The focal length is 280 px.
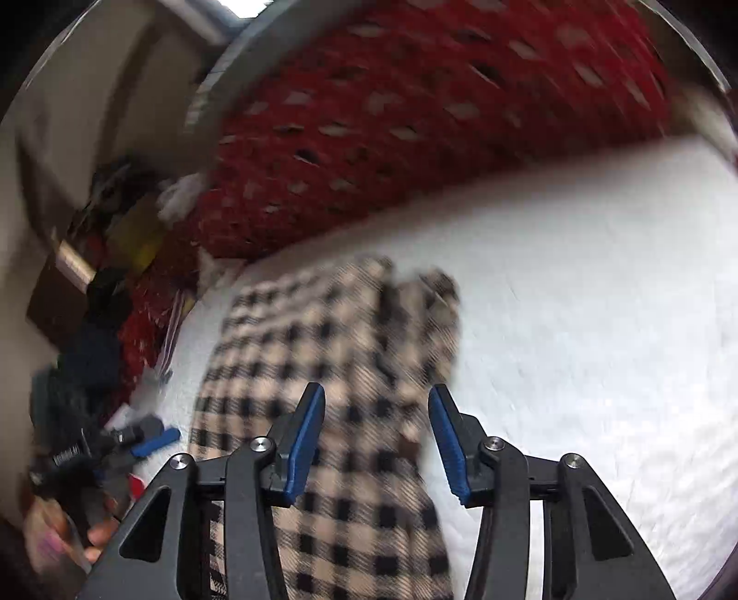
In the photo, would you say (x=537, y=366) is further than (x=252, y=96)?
No

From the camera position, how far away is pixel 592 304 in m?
0.148

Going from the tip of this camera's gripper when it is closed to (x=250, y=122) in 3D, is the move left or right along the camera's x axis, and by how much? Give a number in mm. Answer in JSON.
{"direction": "left", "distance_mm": 213}

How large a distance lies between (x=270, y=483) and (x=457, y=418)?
2.49 inches

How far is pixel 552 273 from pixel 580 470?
161 millimetres

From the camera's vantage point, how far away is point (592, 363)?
13.4 centimetres

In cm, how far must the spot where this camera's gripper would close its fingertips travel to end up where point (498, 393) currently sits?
9.2

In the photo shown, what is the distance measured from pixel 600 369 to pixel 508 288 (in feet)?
0.306

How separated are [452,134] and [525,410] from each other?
34.2cm

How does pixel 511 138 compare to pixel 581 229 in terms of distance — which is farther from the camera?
pixel 511 138

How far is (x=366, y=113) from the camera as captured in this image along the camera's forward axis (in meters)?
0.327

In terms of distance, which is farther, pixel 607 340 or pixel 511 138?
pixel 511 138

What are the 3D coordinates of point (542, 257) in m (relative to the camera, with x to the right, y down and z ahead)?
(0.133, -0.042, 0.188)

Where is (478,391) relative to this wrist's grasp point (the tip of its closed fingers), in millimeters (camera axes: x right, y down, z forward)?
(72, 17, 47)

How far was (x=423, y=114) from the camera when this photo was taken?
0.306 m

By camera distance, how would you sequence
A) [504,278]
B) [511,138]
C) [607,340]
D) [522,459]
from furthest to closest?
[511,138], [504,278], [607,340], [522,459]

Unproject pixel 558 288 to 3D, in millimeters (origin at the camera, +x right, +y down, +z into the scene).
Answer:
(134, -16, 170)

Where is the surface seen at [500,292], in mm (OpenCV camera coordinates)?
(99, -14, 199)

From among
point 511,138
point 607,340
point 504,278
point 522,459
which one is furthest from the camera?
point 511,138

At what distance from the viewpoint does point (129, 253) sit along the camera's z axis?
2.604 feet

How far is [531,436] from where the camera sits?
14.0 centimetres

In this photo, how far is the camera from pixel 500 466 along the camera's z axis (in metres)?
0.063

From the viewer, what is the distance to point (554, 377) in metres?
0.147

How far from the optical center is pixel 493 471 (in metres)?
0.065

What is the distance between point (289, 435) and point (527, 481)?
72 millimetres

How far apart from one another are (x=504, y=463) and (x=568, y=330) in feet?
0.434

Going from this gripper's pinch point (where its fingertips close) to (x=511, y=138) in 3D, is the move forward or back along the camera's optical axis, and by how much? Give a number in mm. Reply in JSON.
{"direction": "forward", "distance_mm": 160}
